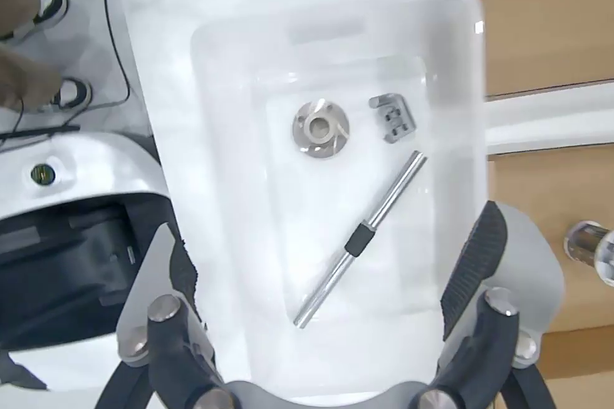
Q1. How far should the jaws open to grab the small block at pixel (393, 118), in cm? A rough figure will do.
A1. 3 centimetres

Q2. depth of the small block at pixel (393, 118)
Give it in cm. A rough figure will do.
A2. 30 centimetres

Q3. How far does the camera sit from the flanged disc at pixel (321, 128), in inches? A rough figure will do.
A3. 12 inches

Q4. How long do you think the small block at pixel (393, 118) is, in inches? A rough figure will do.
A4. 2 inches

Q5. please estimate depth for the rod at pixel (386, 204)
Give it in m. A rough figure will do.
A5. 0.31 metres

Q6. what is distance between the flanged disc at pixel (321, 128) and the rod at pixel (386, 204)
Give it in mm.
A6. 103 millimetres

